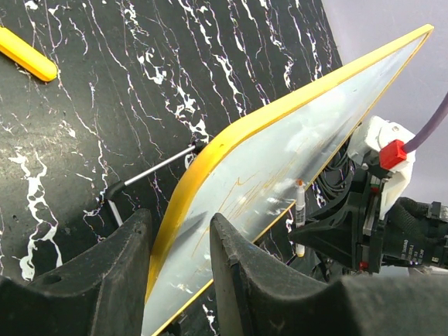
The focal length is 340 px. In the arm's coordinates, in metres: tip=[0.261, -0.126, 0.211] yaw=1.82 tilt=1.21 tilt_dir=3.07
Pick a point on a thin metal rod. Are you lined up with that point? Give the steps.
Thin metal rod: at (129, 181)
Where the gripper would land if lowered straight down: (178, 214)
Gap right in the picture ≈ 0.084 m (measured parallel to the ground, though from here the point appears left of the landing spot)
Gap up in the picture ≈ 0.056 m
Picture right, in the arm's axes = (cos(yaw), sin(yaw)) = (cos(1.82), sin(1.82)) = (-0.247, 0.969)
Picture up, in the arm's axes = (-sin(yaw), cos(yaw)) = (-0.969, -0.247)
Move = gap right · picture right + gap up · picture up = 0.084 · (-0.247, 0.969) + 0.056 · (-0.969, -0.247) = (-0.075, 0.068) m
Goal = tip + move = (0.261, -0.126) + (-0.075, 0.068) = (0.186, -0.058) m
Length of the move = √((-0.075)² + 0.068²) = 0.101 m
Lined up (within 0.02 m)? 0.101 ≥ 0.02, so no
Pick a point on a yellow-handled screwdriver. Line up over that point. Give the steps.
Yellow-handled screwdriver: at (6, 42)
Where the gripper would land if lowered straight down: (178, 214)
Gap right in the picture ≈ -0.050 m
Gap up in the picture ≈ 0.161 m
Picture right, in the arm's axes = (cos(yaw), sin(yaw)) = (cos(1.82), sin(1.82)) = (-0.247, 0.969)
Picture up, in the arm's axes = (-sin(yaw), cos(yaw)) = (-0.969, -0.247)
Move = gap right · picture right + gap up · picture up = -0.050 · (-0.247, 0.969) + 0.161 · (-0.969, -0.247) = (-0.144, -0.088) m
Goal = tip + move = (0.261, -0.126) + (-0.144, -0.088) = (0.117, -0.214) m
Length of the move = √((-0.144)² + (-0.088)²) = 0.169 m
Lined up to begin with (within 0.02 m)? 0.169 ≥ 0.02, so no
